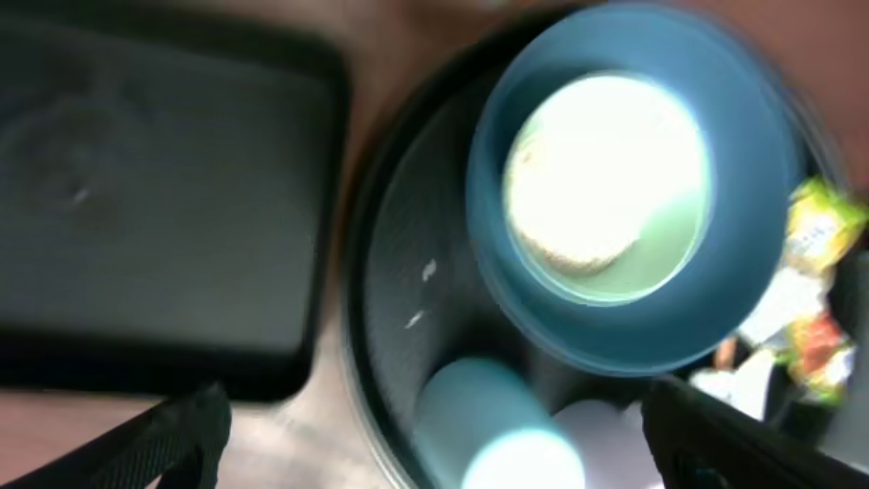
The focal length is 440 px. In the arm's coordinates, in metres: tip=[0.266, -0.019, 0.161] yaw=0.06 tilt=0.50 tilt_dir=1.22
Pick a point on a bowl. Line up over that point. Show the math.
Bowl: pixel (629, 319)
Where the gripper would land: (375, 301)
Error right in the image: about 0.157 m
Error up in the image: about -0.011 m
Image right, in the arm's axes = (cos(yaw), sin(yaw)) = (cos(0.06), sin(0.06)) = (0.998, 0.060)
Image up, in the arm's axes = (-sin(yaw), cos(yaw)) = (-0.060, 0.998)
Move = error right * image right + error up * image up = 0.157 * (0.998, 0.060) + (-0.011) * (-0.060, 0.998) = (0.157, -0.002) m
Target = tip + move = (0.266, -0.019) + (0.157, -0.002) = (0.423, -0.021) m
Distance to move = sqrt(0.157^2 + (-0.002)^2) = 0.157 m
Already lined up (within 0.02 m)? 0.157 >= 0.02, so no
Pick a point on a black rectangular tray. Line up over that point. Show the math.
Black rectangular tray: pixel (173, 107)
Where the gripper would land: (375, 301)
Error right in the image: about -0.109 m
Error up in the image: about 0.106 m
Image right, in the arm's axes = (cos(yaw), sin(yaw)) = (cos(0.06), sin(0.06)) = (0.998, 0.060)
Image up, in the arm's axes = (-sin(yaw), cos(yaw)) = (-0.060, 0.998)
Move = error right * image right + error up * image up = -0.109 * (0.998, 0.060) + 0.106 * (-0.060, 0.998) = (-0.115, 0.099) m
Target = tip + move = (0.266, -0.019) + (-0.115, 0.099) = (0.151, 0.080) m
Distance to move = sqrt((-0.115)^2 + 0.099^2) = 0.152 m
Already lined up (within 0.02 m)? 0.152 >= 0.02, so no
